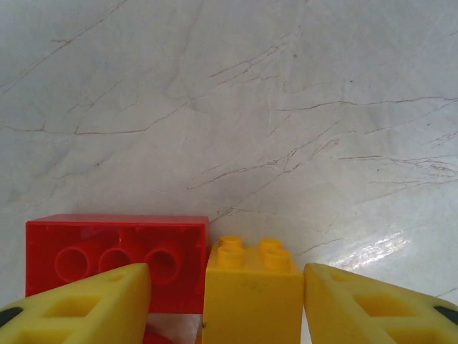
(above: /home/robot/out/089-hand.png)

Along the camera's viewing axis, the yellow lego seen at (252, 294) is 8.7 centimeters out.
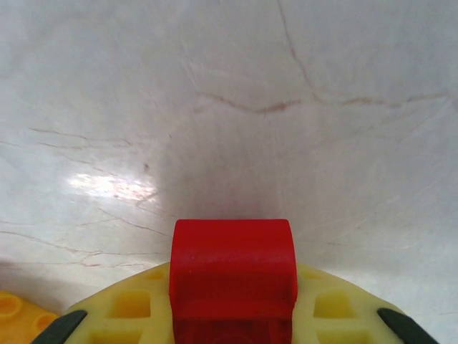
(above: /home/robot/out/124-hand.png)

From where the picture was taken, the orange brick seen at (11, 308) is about 10.6 centimeters away.
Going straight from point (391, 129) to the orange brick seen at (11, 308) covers 14.7 centimeters.
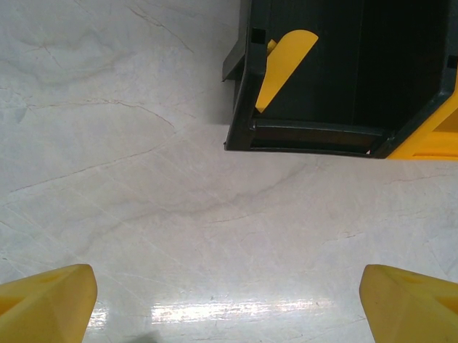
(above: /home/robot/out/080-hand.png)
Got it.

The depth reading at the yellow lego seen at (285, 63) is 18.4 centimeters.
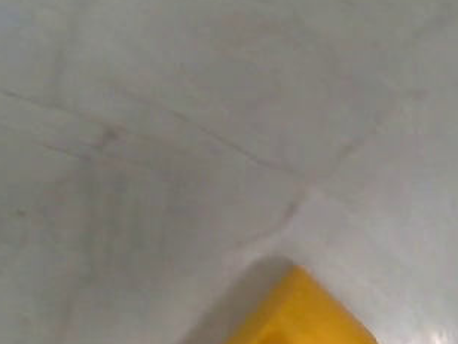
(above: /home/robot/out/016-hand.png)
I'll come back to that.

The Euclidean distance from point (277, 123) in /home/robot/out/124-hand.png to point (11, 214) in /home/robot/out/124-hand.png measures 9.7 centimeters.
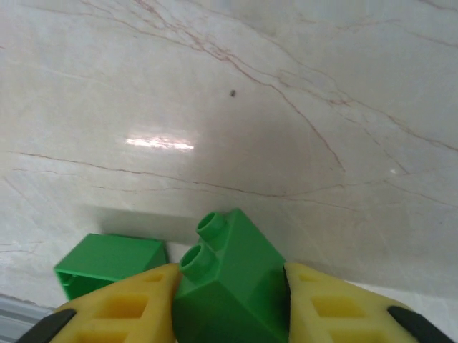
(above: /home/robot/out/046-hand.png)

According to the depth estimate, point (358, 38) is 6.4 centimeters from the camera.
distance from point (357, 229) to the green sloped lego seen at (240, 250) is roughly 3.7 centimeters
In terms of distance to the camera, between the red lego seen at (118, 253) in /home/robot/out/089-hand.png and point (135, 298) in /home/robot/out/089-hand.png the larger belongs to the red lego seen at (118, 253) in /home/robot/out/089-hand.png.
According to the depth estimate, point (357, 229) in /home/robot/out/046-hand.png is 8.7 centimeters from the camera.
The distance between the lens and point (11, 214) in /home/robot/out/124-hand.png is 9.9 centimeters.
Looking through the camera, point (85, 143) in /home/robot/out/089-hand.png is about 12.1 centimeters away.
